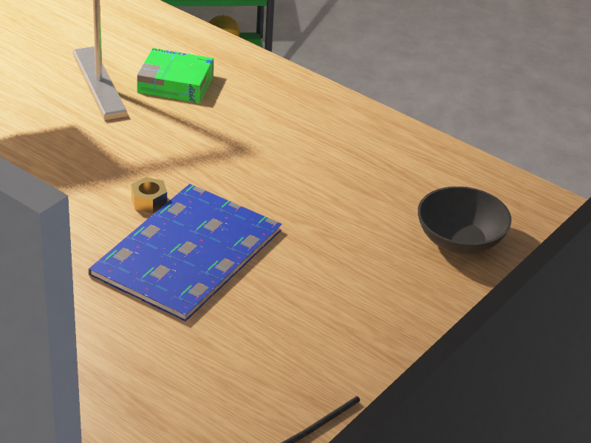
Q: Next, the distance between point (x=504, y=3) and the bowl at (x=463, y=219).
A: 2.26 m.
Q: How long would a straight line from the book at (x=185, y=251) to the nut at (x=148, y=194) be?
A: 0.12 m.
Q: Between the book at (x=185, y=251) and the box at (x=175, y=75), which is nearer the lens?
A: The book.
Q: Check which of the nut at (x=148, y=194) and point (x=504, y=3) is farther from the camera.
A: Point (x=504, y=3).
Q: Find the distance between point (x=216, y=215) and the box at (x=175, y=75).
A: 0.27 m.
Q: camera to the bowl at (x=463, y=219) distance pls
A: 1.70 m.
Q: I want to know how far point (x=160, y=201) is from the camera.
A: 1.68 m.
